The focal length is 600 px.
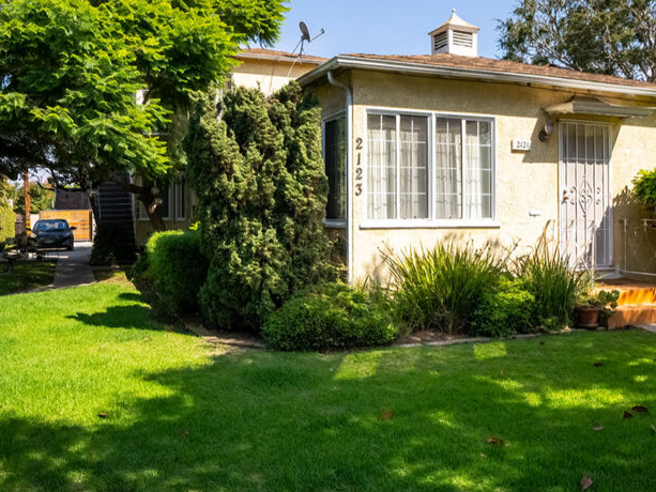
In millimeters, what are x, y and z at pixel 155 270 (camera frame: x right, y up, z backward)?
(-3081, -416, -11038)

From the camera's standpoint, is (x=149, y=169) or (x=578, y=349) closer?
(x=578, y=349)

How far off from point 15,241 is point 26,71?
13.6 metres

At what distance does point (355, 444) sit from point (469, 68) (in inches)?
268

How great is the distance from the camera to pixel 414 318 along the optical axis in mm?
8968

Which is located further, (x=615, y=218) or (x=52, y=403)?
(x=615, y=218)

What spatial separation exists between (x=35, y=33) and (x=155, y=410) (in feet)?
40.6

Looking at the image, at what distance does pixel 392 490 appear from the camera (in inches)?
162

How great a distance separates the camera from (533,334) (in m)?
8.90

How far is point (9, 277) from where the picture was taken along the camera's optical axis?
741 inches

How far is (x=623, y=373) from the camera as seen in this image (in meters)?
6.66

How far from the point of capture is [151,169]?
1663cm

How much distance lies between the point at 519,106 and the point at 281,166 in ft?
15.4

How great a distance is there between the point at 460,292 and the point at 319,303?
2.28m

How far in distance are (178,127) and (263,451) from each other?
16.5 meters

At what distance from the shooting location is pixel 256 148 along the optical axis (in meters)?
8.87

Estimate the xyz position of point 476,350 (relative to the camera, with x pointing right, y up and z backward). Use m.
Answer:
(1.96, -1.36, -7.87)

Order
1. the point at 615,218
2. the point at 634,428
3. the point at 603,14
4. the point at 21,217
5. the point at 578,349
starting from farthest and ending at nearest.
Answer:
the point at 21,217
the point at 603,14
the point at 615,218
the point at 578,349
the point at 634,428

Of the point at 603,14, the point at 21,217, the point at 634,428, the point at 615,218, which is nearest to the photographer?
the point at 634,428

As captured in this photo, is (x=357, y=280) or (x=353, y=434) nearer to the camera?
(x=353, y=434)

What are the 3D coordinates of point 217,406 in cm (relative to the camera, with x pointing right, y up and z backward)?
(-102, -150, -579)

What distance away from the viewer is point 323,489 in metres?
4.16

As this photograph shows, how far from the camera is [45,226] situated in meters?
33.2
